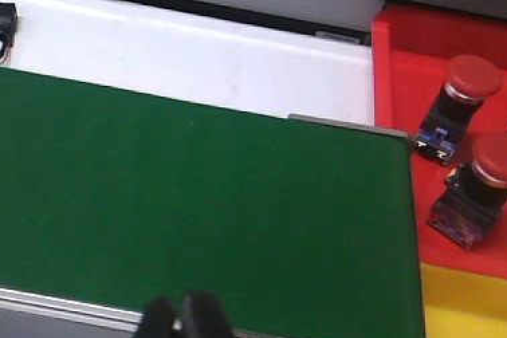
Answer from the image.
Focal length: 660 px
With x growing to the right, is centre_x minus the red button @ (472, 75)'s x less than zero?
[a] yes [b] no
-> [a] yes
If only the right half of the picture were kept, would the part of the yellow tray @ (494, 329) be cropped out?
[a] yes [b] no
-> [b] no
